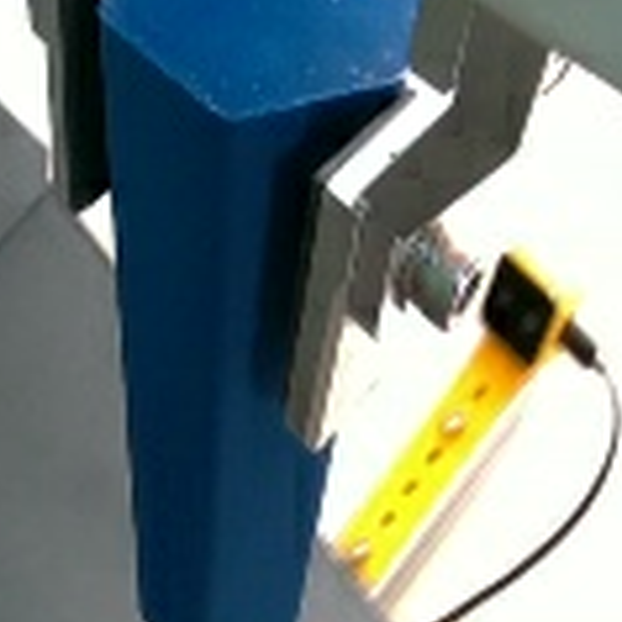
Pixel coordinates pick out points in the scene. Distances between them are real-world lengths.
Based on this photo, what's the distance between point [540, 403] and point [34, 466]? No need to be exact. Reply in plain English. Answer: My estimate is 31cm.
Based on this photo, what's the distance between point [313, 461] and point [466, 529]? No need to be exact. Reply in plain English. Answer: My estimate is 40cm.
Based on this photo, what's the distance between point [92, 450] and point [429, 118]? No need to be exact. Reply in plain English. Answer: My estimate is 38cm.
What's the camera's distance to point [429, 118]? No need to be exact. Reply in plain English. Answer: 11cm.
Point [313, 461] — depth? No need to be exact. Reply in plain English. Answer: It's about 16cm away.
Tell me which of point [540, 403] and point [92, 450] sits nearer to the lens. Reply in plain English. Answer: I'd say point [92, 450].
How far does point [466, 529] lie from the point of view of this shot? No need to be exact. Reply in plain English. Answer: I'd estimate 54cm.
What depth would a depth sensor at the camera report for point [34, 466]? No need to be exact. Reply in plain English. Answer: About 44cm.
